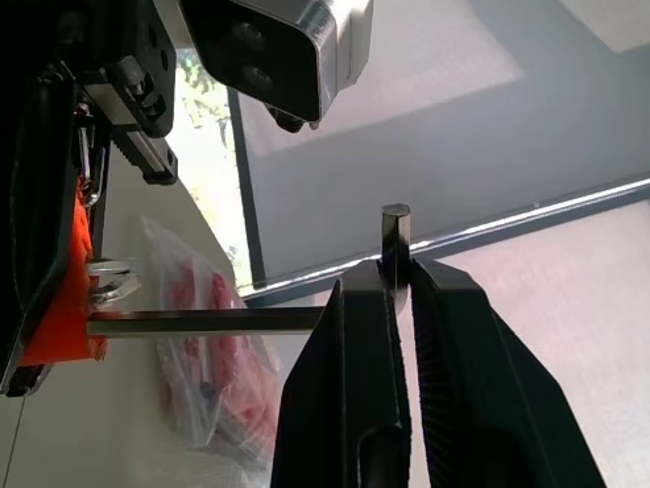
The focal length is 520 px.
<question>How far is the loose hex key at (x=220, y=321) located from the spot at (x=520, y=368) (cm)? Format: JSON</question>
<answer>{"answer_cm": 6.3}</answer>
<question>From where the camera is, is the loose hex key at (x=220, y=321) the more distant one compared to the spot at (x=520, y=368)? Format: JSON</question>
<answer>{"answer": true}</answer>
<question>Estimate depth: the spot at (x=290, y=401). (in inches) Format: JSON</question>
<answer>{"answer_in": 2.6}</answer>
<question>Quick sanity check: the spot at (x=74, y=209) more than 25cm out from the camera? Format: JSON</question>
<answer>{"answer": false}</answer>
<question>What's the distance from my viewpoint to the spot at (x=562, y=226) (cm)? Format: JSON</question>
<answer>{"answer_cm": 80.0}</answer>
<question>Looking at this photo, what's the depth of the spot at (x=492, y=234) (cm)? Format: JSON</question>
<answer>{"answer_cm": 81.3}</answer>
